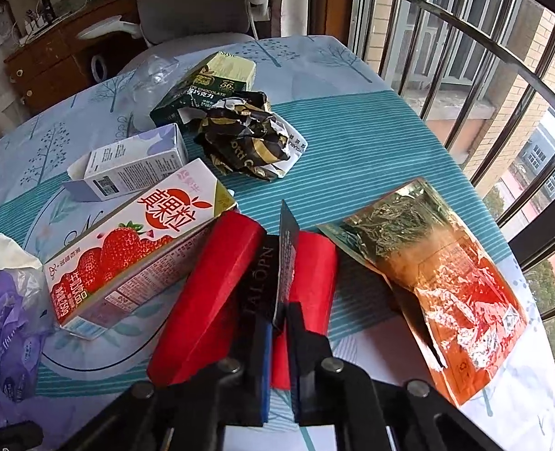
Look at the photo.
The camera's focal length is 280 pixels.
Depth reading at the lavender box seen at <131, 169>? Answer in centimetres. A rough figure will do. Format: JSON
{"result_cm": 20}
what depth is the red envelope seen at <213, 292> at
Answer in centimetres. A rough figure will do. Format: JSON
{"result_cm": 12}
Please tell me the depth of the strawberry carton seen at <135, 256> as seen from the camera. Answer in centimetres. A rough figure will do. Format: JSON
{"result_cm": 14}
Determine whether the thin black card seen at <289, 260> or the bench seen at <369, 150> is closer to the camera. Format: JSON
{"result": "thin black card"}
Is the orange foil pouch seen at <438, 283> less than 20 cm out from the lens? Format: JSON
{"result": true}
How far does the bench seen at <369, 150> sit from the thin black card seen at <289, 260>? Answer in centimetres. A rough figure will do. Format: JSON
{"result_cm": 15}
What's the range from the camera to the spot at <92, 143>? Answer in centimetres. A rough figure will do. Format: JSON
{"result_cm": 26}
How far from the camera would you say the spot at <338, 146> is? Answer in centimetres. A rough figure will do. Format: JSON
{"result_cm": 24}
